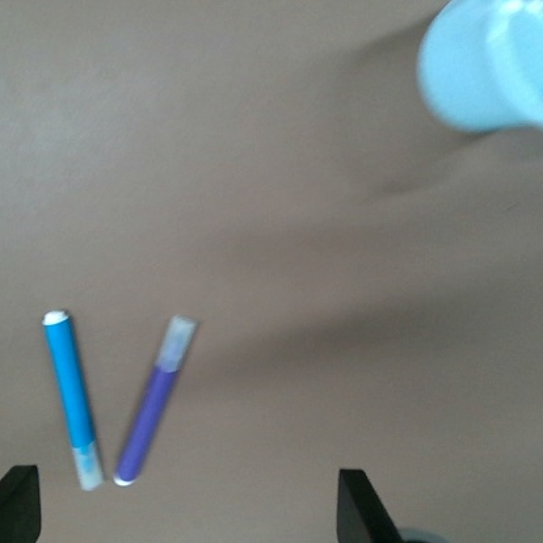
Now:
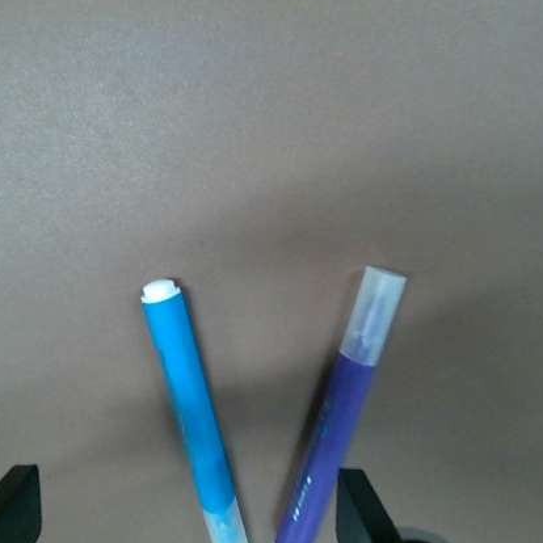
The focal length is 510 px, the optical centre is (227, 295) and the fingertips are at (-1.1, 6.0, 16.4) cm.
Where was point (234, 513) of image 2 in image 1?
[91, 449]
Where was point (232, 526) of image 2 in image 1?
[90, 457]
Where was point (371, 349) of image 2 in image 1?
[174, 362]
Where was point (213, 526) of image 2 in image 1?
[77, 455]
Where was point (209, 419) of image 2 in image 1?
[79, 395]
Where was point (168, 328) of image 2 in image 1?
[58, 341]
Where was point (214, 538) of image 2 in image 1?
[77, 463]
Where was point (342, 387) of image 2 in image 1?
[156, 383]
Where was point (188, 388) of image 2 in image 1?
[66, 375]
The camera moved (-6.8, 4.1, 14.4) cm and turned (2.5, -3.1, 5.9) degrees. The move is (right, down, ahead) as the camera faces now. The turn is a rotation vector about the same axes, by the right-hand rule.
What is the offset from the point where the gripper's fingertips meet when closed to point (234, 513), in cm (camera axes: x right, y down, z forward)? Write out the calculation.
Same point in image 1: (91, 449)
Lens distortion: small
Without the rotation = (91, 449) rotated by (-2.5, 3.1, -5.9) degrees = (136, 483)
Disparity in x = 136 - 234 = -98 px
Pixels from centre = 136 - 227 = -91 px
Depth = (focal length × move right - pixels from centre × move ahead) / disparity = (510 × (-6.8) - (-91) × 14.4) / (-98) = (-3468 - (-1310.4)) / (-98) = -2157.6 / (-98) = 22.0 cm
Right of the camera = (x - centre x) × depth / focal length = (234 - 227) × 22.0 / 510 = 0.3 cm
Down from the camera = (y - centre y) × depth / focal length = (513 - 295) × 22.0 / 510 = 9.4 cm
Offset = (right, down, depth) - fingertips = (0.3, 9.4, 22.0) - (-1.1, 6.0, 16.4) = (1.4, 3.4, 5.6) cm
Between the fingers? no
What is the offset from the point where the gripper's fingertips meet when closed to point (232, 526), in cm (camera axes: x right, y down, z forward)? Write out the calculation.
Same point in image 1: (90, 457)
Lens distortion: small
Without the rotation = (90, 457) rotated by (-2.5, 3.1, -5.9) degrees = (136, 492)
Disparity in x = 136 - 232 = -96 px
Pixels from centre = 136 - 227 = -91 px
Depth = (focal length × move right - pixels from centre × move ahead) / disparity = (510 × (-6.8) - (-91) × 14.4) / (-96) = (-3468 - (-1310.4)) / (-96) = -2157.6 / (-96) = 22.5 cm
Right of the camera = (x - centre x) × depth / focal length = (232 - 227) × 22.5 / 510 = 0.2 cm
Down from the camera = (y - centre y) × depth / focal length = (526 - 295) × 22.5 / 510 = 10.2 cm
Offset = (right, down, depth) - fingertips = (0.2, 10.2, 22.5) - (-1.1, 6.0, 16.4) = (1.3, 4.2, 6.1) cm
Between the fingers? no
